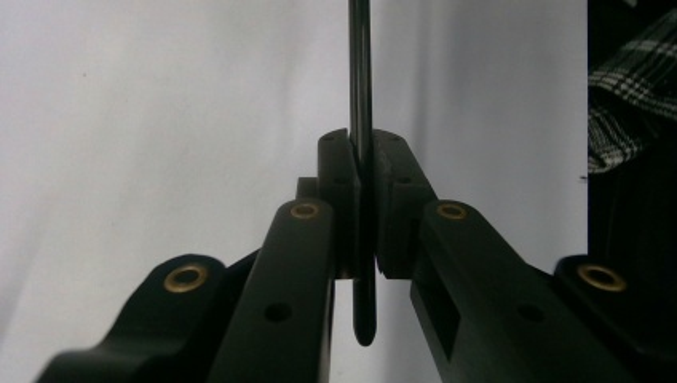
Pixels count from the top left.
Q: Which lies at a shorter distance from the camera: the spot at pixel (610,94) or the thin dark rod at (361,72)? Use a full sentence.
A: Between the spot at pixel (610,94) and the thin dark rod at (361,72), the one that comes first in depth is the thin dark rod at (361,72).
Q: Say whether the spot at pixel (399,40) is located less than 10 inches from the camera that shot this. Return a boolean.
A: True
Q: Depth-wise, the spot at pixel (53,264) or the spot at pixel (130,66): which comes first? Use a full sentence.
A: Between the spot at pixel (53,264) and the spot at pixel (130,66), the lens is nearest to the spot at pixel (53,264).
